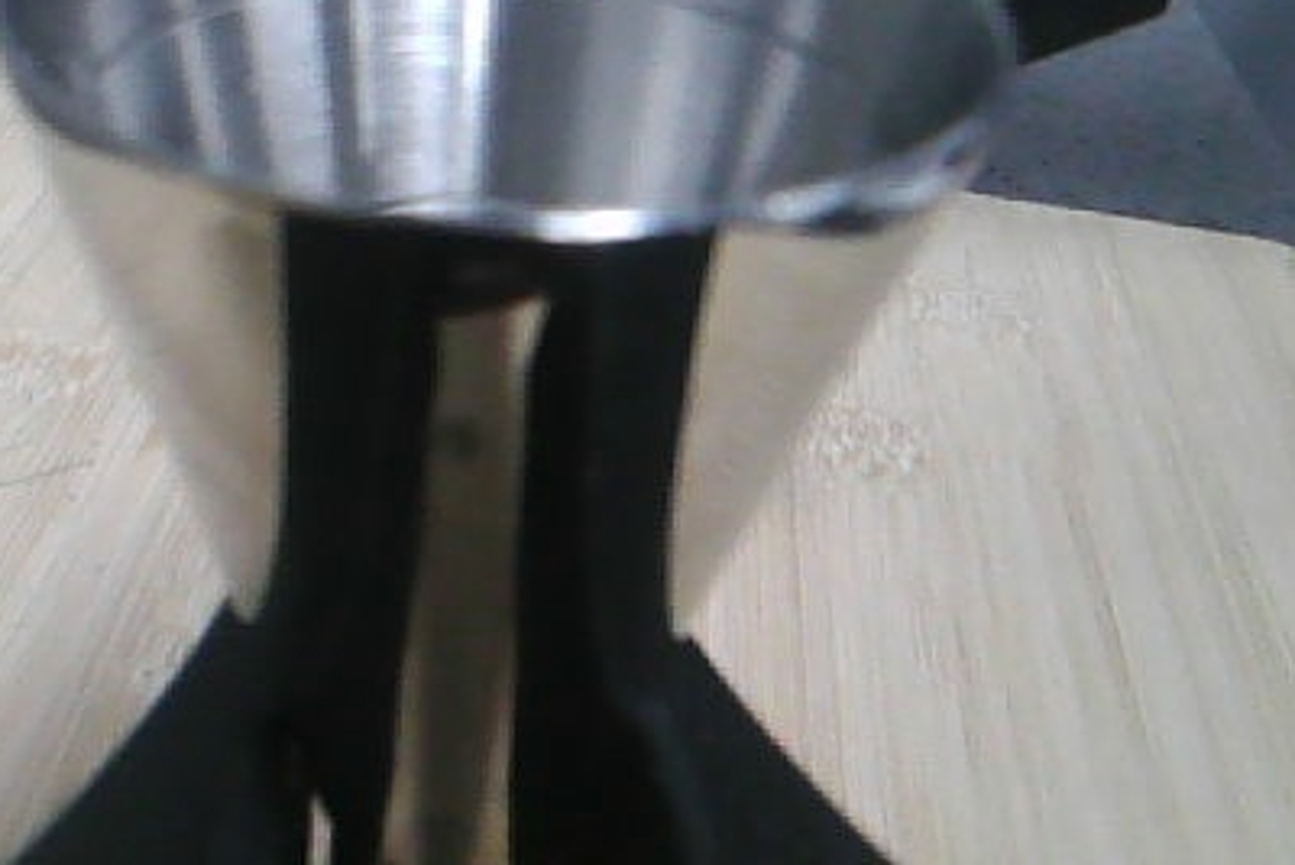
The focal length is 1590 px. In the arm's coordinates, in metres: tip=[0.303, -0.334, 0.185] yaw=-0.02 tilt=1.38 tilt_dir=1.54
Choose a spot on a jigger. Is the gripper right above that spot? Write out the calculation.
Jigger: at (500, 166)
Going straight down, the gripper lands at: (442, 684)
Error right in the image: about 0.001 m
Error up in the image: about 0.000 m
Image right, in the arm's axes = (cos(yaw), sin(yaw)) = (cos(-0.02), sin(-0.02)) = (1.000, -0.020)
Image up, in the arm's axes = (-sin(yaw), cos(yaw)) = (0.020, 1.000)
Move = error right * image right + error up * image up = 0.001 * (1.000, -0.020) + 0.000 * (0.020, 1.000) = (0.001, 0.000) m
New position = tip + move = (0.303, -0.334) + (0.001, 0.000) = (0.304, -0.334) m
Length of the move = sqrt(0.001^2 + 0.000^2) = 0.001 m
Lined up (within 0.02 m)? 0.001 < 0.02, so yes
